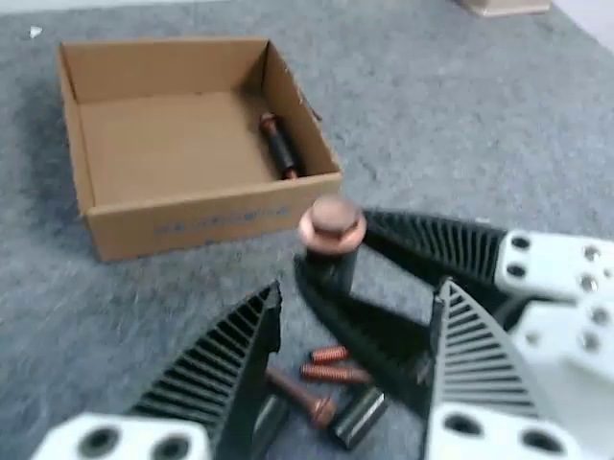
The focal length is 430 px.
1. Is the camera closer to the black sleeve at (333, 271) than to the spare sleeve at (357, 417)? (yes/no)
Yes.
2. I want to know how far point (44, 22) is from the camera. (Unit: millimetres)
About 381 mm.
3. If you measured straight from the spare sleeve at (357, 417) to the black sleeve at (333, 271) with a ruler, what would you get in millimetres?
About 126 mm.
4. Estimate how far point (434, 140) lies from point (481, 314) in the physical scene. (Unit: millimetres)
About 313 mm.
